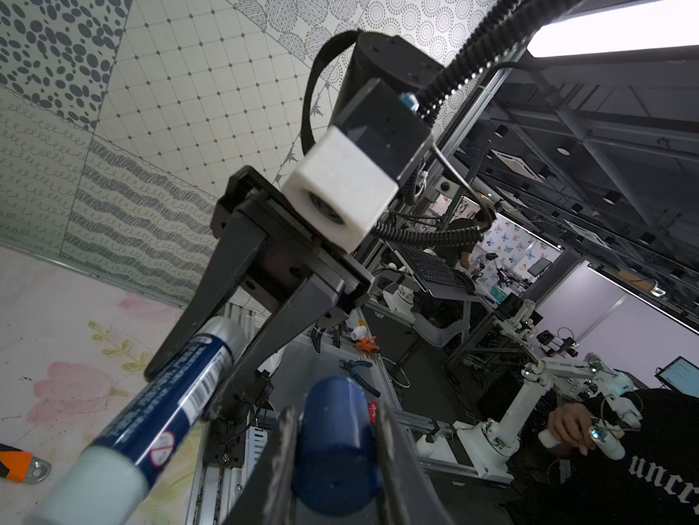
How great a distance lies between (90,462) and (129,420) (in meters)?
0.014

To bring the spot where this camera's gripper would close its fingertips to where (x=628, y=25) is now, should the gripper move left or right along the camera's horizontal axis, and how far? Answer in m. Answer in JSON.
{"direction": "right", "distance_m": 0.437}

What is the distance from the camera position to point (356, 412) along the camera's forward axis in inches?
3.62

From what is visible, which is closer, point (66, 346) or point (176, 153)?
point (66, 346)

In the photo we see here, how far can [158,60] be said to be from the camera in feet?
1.761

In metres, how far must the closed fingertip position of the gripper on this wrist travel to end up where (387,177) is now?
0.077

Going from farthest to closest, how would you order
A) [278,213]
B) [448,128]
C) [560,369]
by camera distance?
[560,369], [448,128], [278,213]

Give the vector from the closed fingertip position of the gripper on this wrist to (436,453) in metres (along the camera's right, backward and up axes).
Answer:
(0.248, -0.764, -0.456)

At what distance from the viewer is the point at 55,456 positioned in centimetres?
38.5

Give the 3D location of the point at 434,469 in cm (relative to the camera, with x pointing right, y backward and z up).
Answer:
(21.4, -77.8, -49.4)

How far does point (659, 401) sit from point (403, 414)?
0.609 metres

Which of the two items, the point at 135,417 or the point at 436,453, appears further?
the point at 436,453

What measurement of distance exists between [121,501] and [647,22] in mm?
744

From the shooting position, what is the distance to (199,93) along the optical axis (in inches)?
22.73

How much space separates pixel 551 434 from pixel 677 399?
0.281m

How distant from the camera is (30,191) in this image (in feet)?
1.919

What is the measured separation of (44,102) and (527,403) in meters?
1.300

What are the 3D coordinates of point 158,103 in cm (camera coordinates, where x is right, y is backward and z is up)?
(-38.7, -56.7, 29.9)

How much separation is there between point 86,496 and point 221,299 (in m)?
0.079

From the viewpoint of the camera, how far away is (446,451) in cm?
89.5

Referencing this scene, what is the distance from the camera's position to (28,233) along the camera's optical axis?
622mm

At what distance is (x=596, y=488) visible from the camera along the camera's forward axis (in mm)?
777

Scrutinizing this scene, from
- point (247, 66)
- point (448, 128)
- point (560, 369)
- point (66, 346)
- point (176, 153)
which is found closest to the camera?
point (66, 346)

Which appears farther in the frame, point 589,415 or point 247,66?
point 589,415

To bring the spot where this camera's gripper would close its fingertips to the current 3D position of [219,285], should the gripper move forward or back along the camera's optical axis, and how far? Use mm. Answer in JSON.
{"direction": "forward", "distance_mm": 42}

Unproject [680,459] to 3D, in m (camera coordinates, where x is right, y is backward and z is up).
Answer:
(0.697, -0.667, -0.388)

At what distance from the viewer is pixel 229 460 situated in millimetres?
513
